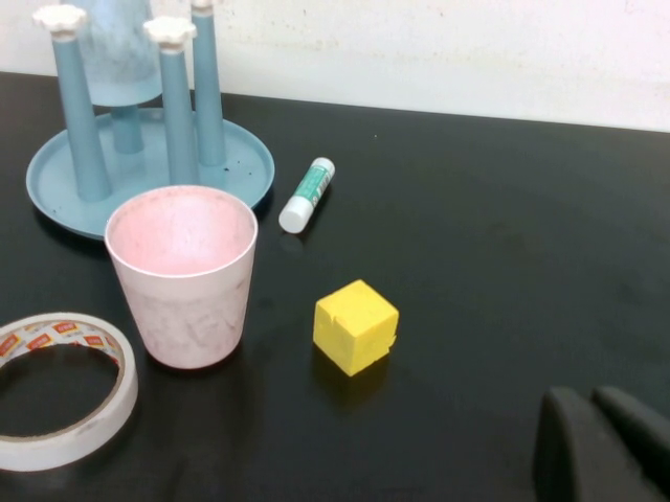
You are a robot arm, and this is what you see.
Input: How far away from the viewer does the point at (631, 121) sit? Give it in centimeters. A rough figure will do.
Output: I'd say 62 cm.
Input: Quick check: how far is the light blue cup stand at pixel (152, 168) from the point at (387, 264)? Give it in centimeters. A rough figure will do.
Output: approx 20 cm
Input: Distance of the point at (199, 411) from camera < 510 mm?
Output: Yes
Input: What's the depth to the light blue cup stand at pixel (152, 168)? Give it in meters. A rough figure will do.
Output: Approximately 0.49 m.
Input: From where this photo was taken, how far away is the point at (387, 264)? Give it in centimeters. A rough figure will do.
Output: The point at (387, 264) sits about 44 cm away.
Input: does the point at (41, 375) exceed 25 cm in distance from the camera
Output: Yes
